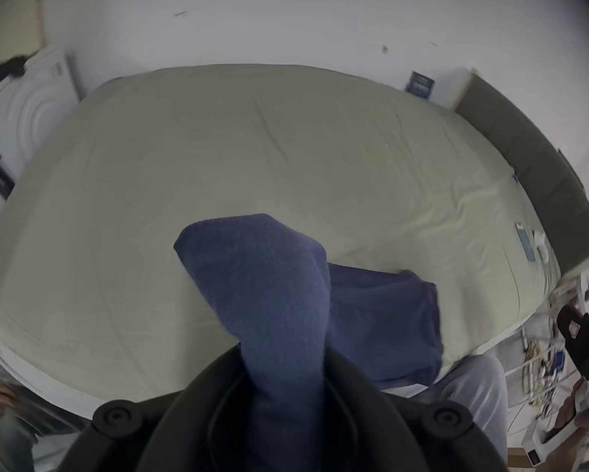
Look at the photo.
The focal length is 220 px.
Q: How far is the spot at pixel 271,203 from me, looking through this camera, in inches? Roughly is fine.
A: 14 in
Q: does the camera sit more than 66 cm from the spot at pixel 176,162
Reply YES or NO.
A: NO
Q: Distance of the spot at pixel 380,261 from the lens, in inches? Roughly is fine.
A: 13 in
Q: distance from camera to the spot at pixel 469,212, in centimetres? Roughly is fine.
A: 44 cm
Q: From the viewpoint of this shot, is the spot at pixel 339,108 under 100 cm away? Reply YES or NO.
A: YES
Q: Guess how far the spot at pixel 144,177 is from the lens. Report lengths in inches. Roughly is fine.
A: 13 in
